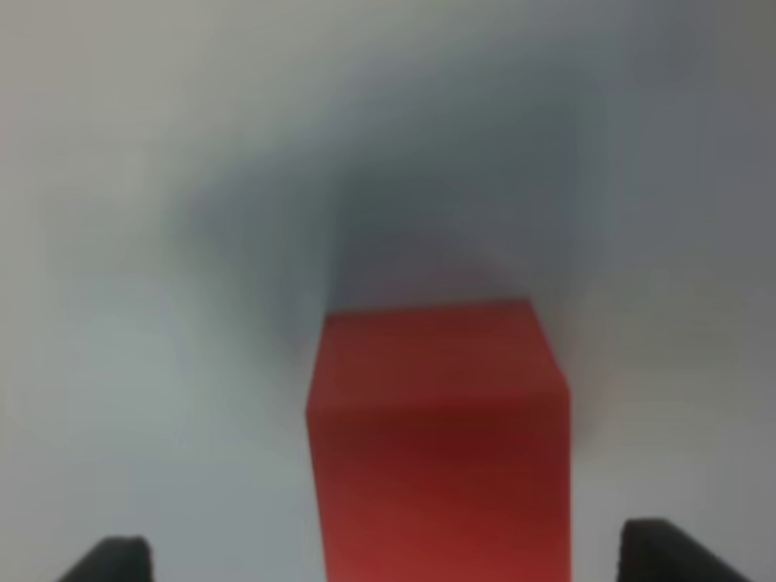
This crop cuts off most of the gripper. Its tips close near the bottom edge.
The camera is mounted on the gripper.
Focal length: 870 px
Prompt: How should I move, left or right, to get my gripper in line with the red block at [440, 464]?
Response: right

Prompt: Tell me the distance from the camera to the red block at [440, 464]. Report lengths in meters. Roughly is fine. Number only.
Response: 0.13

